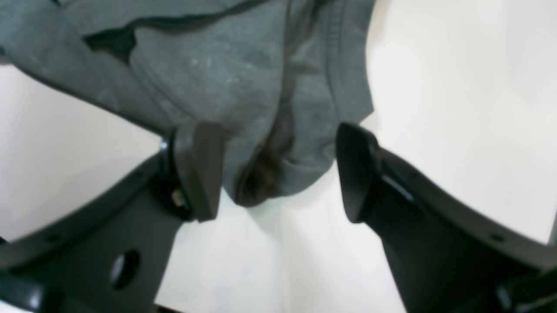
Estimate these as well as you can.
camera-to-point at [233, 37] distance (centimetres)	17
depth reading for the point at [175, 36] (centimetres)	17
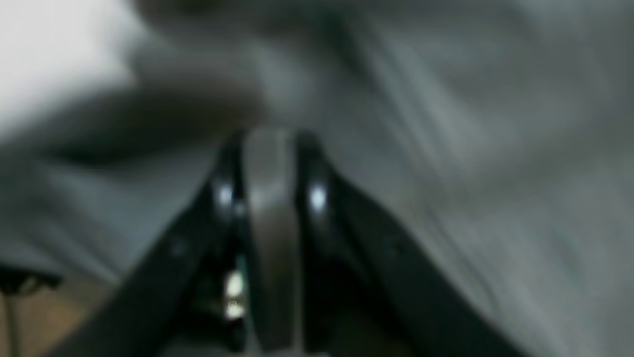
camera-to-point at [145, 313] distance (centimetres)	7
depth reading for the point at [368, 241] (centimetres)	8
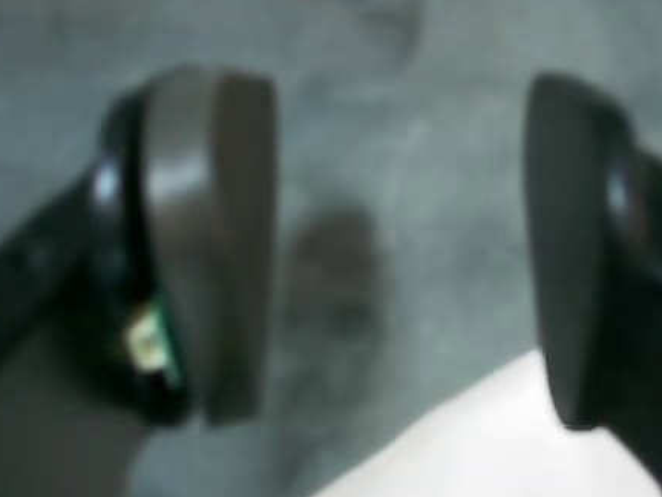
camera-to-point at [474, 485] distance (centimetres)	19
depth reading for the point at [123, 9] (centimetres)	12
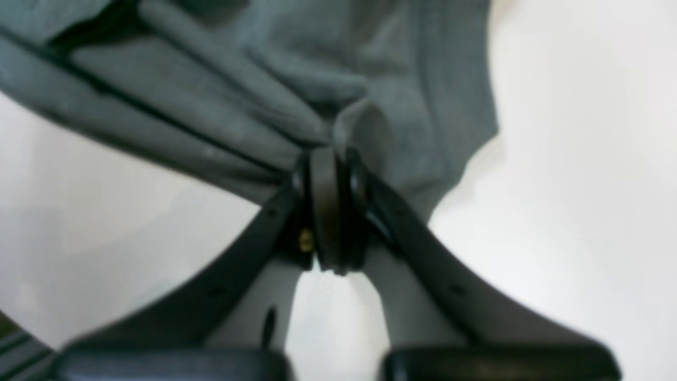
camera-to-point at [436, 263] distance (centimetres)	6
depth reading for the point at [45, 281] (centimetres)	15
